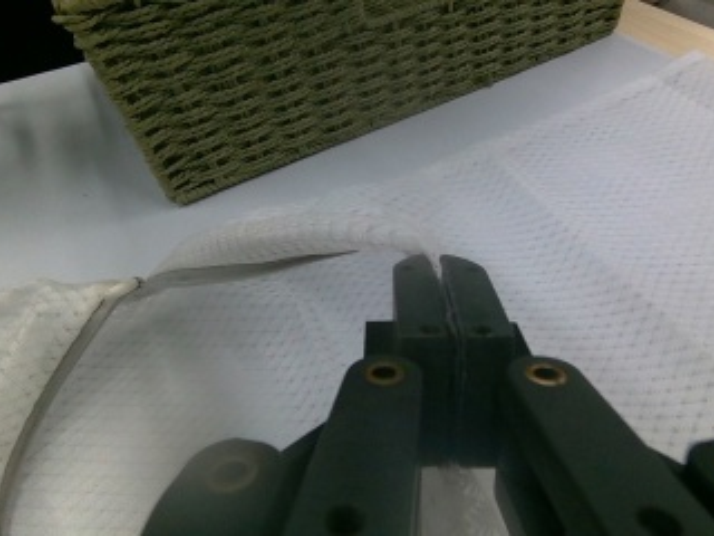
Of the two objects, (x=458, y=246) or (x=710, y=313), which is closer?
(x=710, y=313)

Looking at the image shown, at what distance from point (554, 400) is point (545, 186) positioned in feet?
0.783

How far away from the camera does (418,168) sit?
307 millimetres

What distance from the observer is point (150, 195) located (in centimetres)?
32.8

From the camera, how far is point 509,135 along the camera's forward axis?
1.028ft

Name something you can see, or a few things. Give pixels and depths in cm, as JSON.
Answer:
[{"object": "grey drawstring", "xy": [56, 378], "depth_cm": 23.7}]

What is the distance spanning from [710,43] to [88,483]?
50.3cm

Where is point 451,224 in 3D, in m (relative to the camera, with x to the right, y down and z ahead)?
(0.053, -0.024, 0.268)

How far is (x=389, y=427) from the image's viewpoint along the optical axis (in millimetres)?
61

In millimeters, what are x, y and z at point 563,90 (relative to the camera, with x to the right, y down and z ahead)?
(150, -129, 340)

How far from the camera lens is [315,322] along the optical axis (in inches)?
9.32

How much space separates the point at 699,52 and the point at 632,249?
21.8cm

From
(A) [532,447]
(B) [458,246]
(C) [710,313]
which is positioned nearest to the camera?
(A) [532,447]

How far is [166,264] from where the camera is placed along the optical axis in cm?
27.7

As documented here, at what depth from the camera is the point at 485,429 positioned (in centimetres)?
7.9

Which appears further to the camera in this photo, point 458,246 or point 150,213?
point 150,213

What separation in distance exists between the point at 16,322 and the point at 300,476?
0.804ft

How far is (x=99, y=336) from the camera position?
25.4 cm
